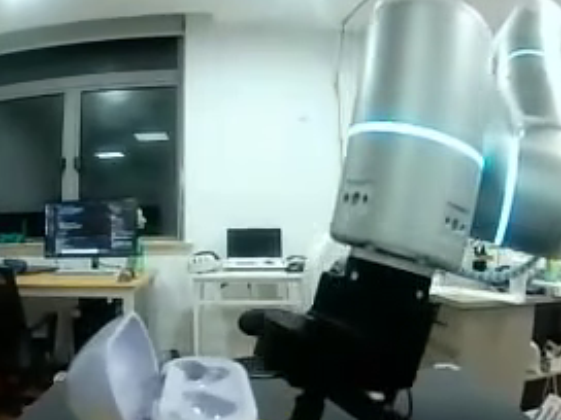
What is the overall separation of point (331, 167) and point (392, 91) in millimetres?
2670

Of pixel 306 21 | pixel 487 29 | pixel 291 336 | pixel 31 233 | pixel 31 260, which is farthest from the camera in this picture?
pixel 306 21

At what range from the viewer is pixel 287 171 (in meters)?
2.874

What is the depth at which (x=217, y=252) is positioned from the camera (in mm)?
2776

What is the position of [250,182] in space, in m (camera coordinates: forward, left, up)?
(2.837, 0.193, 0.182)

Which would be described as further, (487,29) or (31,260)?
(31,260)

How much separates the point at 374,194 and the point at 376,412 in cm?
13.6

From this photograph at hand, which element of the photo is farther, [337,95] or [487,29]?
[337,95]

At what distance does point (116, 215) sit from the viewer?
2327 mm

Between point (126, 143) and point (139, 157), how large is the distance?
0.456 ft

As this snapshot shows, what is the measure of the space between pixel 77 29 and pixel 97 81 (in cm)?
44.1

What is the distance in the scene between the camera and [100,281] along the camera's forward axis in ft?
6.547

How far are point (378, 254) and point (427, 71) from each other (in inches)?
4.68

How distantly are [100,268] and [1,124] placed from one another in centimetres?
151.3

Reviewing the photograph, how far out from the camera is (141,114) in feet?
9.369

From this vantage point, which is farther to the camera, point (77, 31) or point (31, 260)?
point (77, 31)

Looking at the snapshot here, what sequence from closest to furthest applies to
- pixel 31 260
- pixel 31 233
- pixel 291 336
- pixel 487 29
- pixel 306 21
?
pixel 291 336, pixel 487 29, pixel 31 260, pixel 31 233, pixel 306 21

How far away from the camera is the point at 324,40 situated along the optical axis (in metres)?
2.982

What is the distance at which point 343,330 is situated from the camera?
25.3 centimetres

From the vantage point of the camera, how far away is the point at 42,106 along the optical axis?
2.769 meters

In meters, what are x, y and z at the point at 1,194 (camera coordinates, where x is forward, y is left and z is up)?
(2.681, 2.001, 0.165)

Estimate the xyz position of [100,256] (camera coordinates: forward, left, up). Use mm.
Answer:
(2299, 1018, -253)

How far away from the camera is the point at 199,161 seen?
2.804 meters
